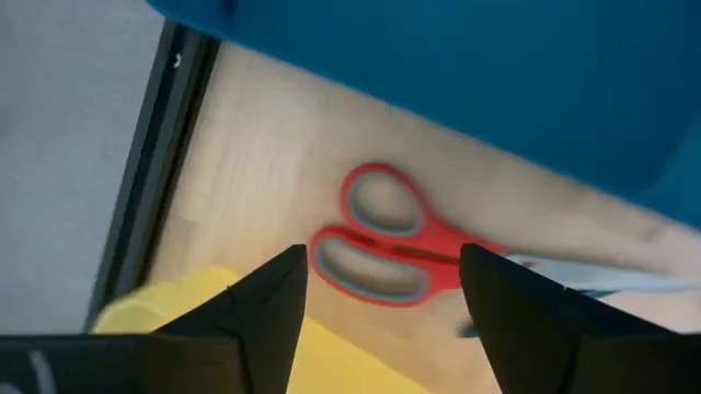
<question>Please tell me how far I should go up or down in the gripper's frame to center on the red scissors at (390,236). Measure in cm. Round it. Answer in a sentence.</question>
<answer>Go 3 cm down.</answer>
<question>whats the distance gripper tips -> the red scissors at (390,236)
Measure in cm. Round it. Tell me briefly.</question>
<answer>Looks like 8 cm.</answer>
